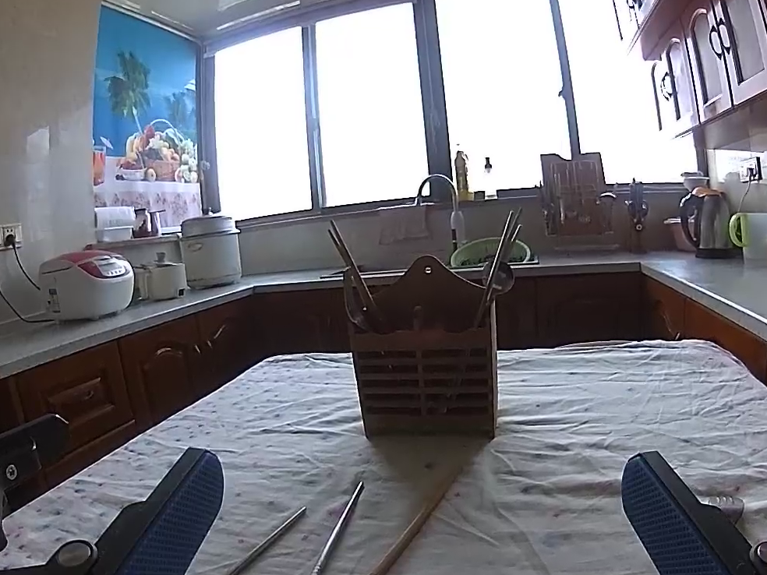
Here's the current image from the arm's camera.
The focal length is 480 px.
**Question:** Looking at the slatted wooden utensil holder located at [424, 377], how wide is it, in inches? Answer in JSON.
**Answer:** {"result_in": 5.9}

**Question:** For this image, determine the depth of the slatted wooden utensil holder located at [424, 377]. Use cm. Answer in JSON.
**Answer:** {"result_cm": 48.9}

